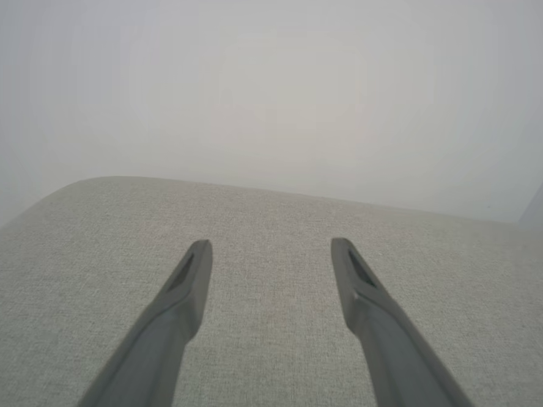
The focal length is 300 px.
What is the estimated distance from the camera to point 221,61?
0.522 metres

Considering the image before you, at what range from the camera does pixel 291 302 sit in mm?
265

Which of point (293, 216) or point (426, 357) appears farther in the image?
point (293, 216)

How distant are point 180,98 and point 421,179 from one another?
1.693 ft

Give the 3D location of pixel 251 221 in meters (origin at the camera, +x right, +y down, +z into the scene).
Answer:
(-0.024, 0.022, 0.366)

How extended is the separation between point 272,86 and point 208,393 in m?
0.486

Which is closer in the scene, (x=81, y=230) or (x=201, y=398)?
(x=201, y=398)

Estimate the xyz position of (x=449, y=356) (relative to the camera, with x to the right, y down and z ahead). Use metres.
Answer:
(0.140, 0.121, 0.232)

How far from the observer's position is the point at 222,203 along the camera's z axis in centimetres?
40.1

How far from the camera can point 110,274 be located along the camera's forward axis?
0.277 meters

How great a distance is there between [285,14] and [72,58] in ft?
1.239

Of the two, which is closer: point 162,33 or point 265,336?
point 265,336

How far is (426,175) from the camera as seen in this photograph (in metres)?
0.632

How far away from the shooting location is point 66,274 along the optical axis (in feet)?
0.900

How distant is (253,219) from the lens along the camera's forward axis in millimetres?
371

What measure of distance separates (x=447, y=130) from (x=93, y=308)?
0.638 meters

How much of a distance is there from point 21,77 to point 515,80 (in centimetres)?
90.3

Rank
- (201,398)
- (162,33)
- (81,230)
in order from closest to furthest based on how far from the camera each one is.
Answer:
(201,398) < (81,230) < (162,33)

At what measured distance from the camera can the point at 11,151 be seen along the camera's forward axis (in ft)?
1.956

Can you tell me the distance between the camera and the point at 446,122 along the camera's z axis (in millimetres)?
573

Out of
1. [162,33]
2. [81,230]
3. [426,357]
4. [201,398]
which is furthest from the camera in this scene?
[162,33]

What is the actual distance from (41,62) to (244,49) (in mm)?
359

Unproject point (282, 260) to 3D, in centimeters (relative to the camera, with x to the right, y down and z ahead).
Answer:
(1.1, 5.8, 30.8)
